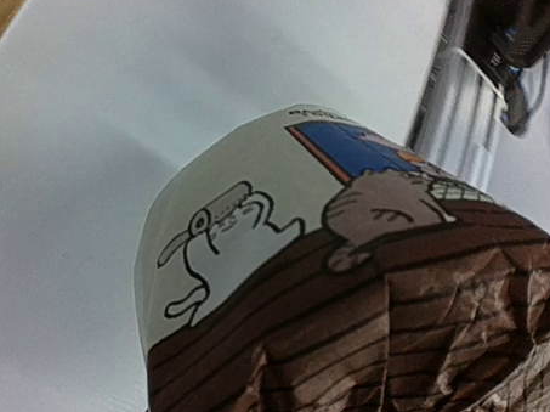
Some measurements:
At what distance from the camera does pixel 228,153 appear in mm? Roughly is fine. 101mm.
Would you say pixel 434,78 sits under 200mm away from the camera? No.
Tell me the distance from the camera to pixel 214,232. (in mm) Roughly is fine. 75mm.
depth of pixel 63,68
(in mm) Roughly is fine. 231mm.
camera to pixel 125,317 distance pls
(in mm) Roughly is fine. 240mm.
